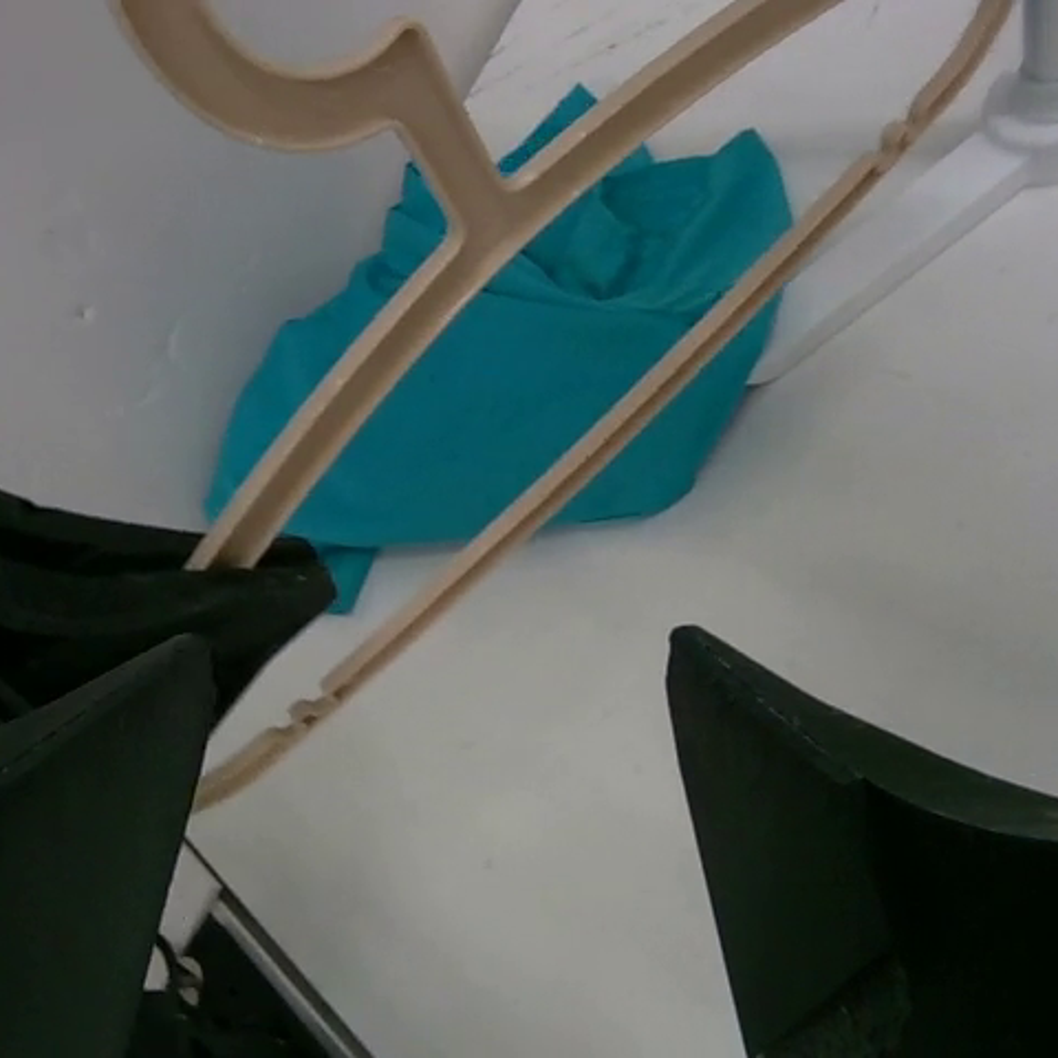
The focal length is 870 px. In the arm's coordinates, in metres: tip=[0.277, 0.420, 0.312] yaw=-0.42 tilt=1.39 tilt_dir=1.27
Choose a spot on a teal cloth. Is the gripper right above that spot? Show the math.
Teal cloth: pixel (620, 276)
Spot straight below the gripper: (846, 840)
Gap right in the picture: about -0.055 m
Gap up in the picture: about 0.313 m
Picture right, in the arm's axes = (cos(yaw), sin(yaw)) = (cos(-0.42), sin(-0.42)) = (0.913, -0.408)
Picture up, in the arm's axes = (-sin(yaw), cos(yaw)) = (0.408, 0.913)
Move = gap right * picture right + gap up * picture up = -0.055 * (0.913, -0.408) + 0.313 * (0.408, 0.913) = (0.077, 0.308) m
Goal = tip + move = (0.277, 0.420) + (0.077, 0.308) = (0.354, 0.728) m
Length of the move = sqrt(0.077^2 + 0.308^2) = 0.317 m
Lined up (within 0.02 m)? 0.317 >= 0.02, so no
